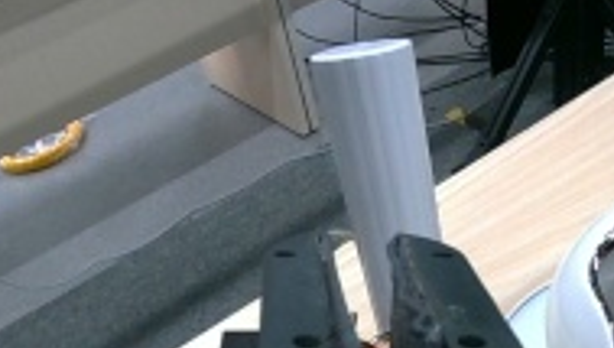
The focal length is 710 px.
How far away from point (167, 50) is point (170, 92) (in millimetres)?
691

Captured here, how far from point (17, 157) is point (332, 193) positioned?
1061 mm

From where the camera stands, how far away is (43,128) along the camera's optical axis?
1.60 m

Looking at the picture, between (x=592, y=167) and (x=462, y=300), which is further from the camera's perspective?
(x=592, y=167)

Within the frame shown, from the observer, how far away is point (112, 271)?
1.64m

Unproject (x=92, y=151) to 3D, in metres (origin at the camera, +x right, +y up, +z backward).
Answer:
(-0.652, 0.066, -2.155)

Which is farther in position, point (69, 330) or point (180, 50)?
point (180, 50)

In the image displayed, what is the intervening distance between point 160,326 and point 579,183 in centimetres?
111.5

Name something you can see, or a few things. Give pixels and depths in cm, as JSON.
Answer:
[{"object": "post", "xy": [378, 164], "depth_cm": 14.4}]

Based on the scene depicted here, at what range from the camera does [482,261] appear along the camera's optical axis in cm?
45.8

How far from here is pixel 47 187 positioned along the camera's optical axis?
204.5 cm

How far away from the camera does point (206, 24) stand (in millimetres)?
1710

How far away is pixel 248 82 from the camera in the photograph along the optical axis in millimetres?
2032

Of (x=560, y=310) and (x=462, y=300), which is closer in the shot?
(x=462, y=300)

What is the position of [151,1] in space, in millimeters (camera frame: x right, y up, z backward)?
(-348, 380, -1612)

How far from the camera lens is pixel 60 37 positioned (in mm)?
1539

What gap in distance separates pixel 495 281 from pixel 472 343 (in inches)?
14.90

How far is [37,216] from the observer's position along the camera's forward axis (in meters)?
1.92
